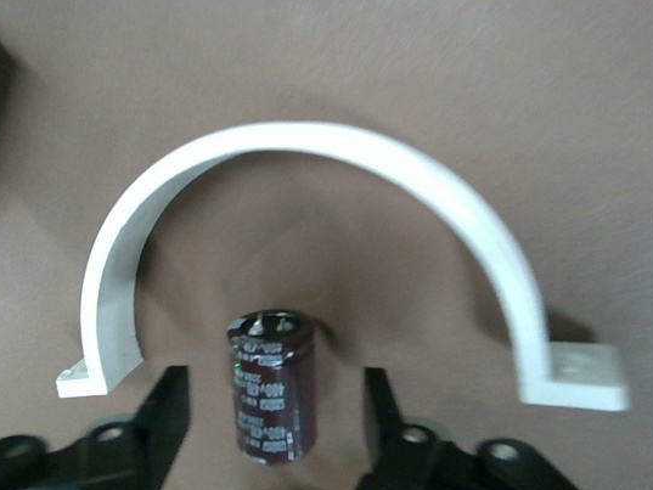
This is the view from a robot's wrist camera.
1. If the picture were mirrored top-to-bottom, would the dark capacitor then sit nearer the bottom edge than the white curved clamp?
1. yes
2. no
2. no
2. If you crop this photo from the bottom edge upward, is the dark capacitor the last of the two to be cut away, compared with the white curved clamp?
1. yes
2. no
2. no
